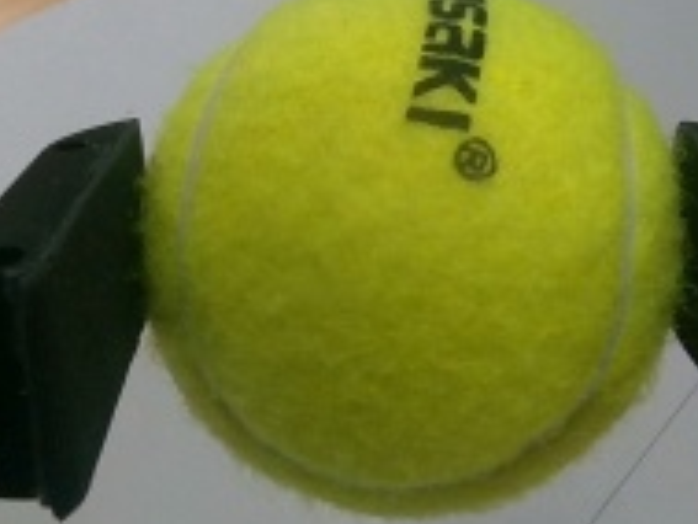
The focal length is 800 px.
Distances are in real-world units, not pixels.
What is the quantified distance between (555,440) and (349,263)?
3.4 centimetres

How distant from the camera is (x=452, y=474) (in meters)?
0.094

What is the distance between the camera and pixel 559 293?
8.8cm

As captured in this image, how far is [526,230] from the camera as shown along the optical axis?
87mm

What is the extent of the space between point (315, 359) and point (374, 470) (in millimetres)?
16

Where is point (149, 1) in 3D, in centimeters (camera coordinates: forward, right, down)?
(35.7, -8.9, -11.7)

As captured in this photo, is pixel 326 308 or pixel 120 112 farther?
pixel 120 112

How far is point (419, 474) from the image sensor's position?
94 millimetres

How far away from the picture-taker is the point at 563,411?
3.62 inches

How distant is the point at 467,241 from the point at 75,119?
0.260 m

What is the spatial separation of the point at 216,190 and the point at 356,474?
3.7 cm

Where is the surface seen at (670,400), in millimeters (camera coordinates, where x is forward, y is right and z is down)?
(252, 101, 44)

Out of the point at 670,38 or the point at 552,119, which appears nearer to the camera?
the point at 552,119

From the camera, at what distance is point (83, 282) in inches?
3.40

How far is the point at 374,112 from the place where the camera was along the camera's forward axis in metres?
0.088

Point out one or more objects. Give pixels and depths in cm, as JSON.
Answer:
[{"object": "ball", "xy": [411, 238], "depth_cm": 8.6}]

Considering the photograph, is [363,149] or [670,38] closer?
[363,149]

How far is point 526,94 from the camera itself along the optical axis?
90 mm
